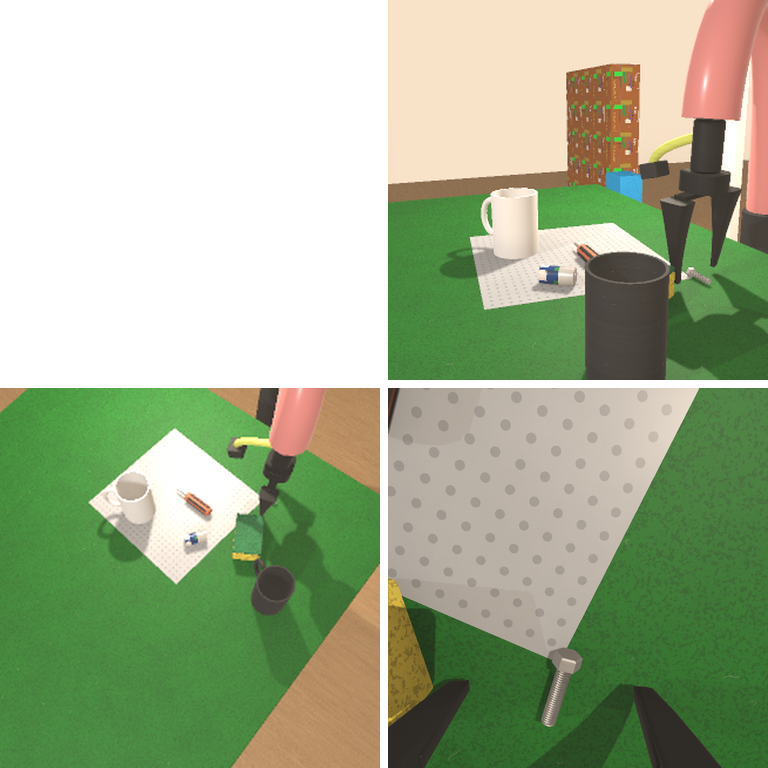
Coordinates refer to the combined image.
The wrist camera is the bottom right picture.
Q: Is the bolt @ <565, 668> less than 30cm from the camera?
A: Yes.
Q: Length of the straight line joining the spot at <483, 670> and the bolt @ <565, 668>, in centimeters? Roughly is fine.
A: Approximately 5cm.
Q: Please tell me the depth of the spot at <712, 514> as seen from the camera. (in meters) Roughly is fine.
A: Approximately 0.13m.
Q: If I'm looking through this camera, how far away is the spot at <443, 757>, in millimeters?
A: Approximately 161mm.
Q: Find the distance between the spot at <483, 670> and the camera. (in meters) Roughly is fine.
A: Approximately 0.15m.
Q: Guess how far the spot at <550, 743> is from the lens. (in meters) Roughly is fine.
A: Approximately 0.16m.
